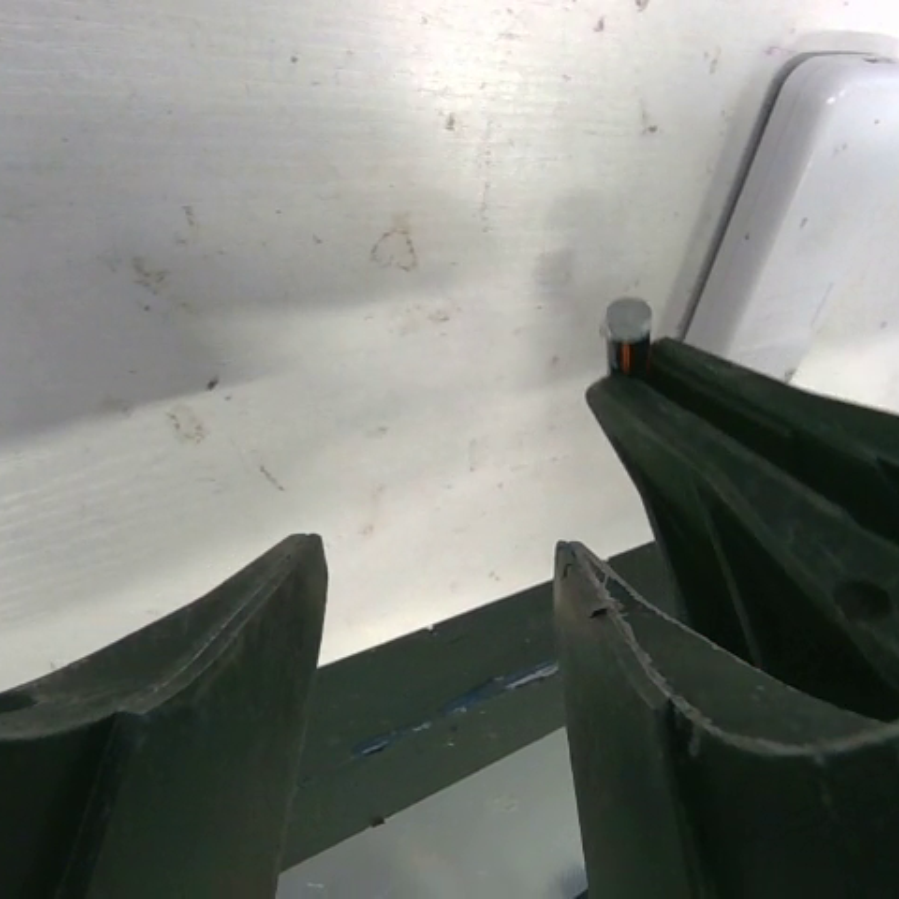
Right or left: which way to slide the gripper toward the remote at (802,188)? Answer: Right.
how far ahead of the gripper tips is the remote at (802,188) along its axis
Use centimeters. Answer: Approx. 11.5 centimeters.
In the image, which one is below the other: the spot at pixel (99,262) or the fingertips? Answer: The fingertips.
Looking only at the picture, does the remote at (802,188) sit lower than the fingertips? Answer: No.
